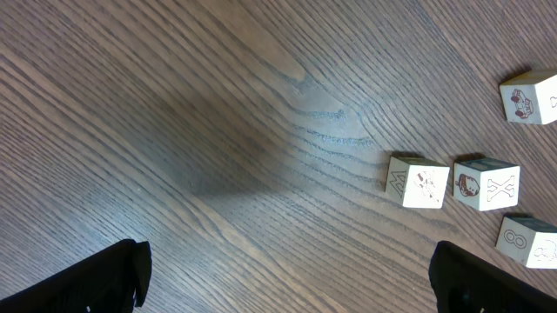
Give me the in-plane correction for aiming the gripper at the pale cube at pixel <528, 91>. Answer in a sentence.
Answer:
Translate 0.173m to the right and 0.028m up.
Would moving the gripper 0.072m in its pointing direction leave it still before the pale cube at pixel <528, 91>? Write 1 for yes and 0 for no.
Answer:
1
